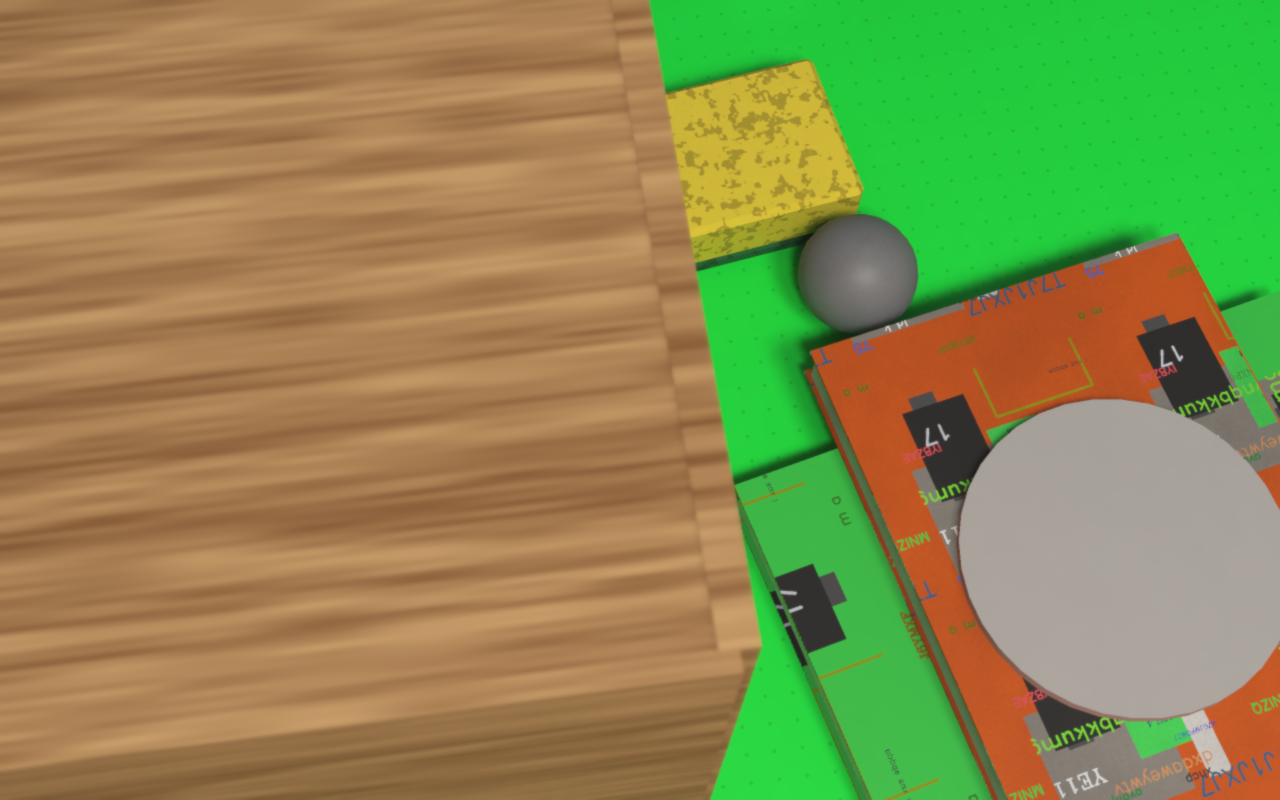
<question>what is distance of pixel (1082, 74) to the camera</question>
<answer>Around 27.4 inches</answer>
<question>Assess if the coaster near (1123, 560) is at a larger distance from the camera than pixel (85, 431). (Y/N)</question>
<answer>Y</answer>
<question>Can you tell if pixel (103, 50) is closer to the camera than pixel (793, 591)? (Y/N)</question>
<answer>Y</answer>
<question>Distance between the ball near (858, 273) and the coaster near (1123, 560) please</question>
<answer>Around 4.8 inches</answer>
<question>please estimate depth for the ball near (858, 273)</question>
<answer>Around 24.3 inches</answer>
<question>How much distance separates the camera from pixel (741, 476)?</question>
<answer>Around 24.7 inches</answer>
